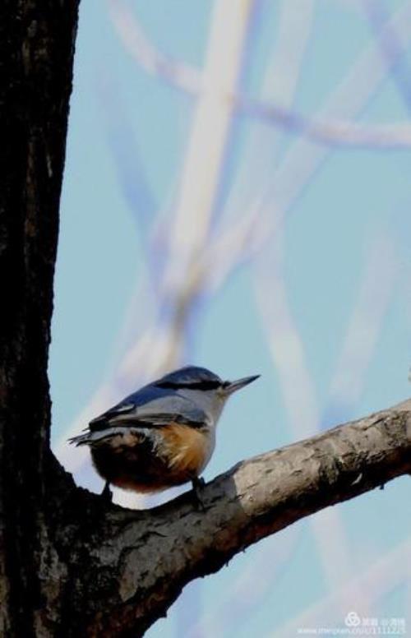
Guess how far the bird seen at 159,432 is from the lens. Report lengths in centimetres. Number only.

84.8

What distance is pixel 43,115 from the camera at (centimetres)? Number only.

59.5

How far back from the lens is pixel 237,18 (centimetres)? Number only.

84.7

Please determine how far apart the bird seen at 159,432 and pixel 214,122 are. Report lengths in centimetres. Number only.

17.4

